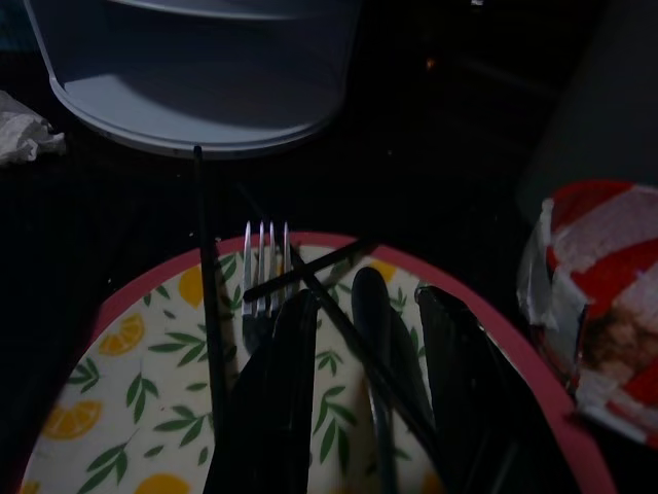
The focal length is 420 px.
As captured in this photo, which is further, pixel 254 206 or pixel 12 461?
pixel 254 206

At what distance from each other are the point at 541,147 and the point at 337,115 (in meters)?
0.168

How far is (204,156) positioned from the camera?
0.286 metres

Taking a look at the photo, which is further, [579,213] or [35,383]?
[579,213]

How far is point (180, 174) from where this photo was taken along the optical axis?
0.272 meters

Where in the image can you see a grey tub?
[194, 73]

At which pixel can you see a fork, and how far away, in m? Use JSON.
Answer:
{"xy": [262, 278], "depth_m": 0.201}

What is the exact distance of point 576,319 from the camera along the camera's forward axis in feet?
0.541

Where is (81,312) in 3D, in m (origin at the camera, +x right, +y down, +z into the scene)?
(-0.111, 0.029, 0.181)

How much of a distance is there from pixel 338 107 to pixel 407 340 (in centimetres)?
23.2

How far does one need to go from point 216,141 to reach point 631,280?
0.274 m

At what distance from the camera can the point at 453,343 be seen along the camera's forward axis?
0.084 meters

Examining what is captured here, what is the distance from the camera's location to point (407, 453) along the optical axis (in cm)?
15.2

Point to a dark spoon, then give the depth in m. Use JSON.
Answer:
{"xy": [373, 314], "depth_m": 0.182}

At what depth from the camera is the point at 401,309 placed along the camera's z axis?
200 mm

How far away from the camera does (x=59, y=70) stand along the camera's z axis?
308 mm

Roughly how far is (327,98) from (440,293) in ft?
0.960

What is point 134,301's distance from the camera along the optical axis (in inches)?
7.35

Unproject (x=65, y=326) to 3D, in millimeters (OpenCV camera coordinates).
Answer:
(-115, 34, 176)

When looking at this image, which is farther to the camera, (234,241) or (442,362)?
(234,241)
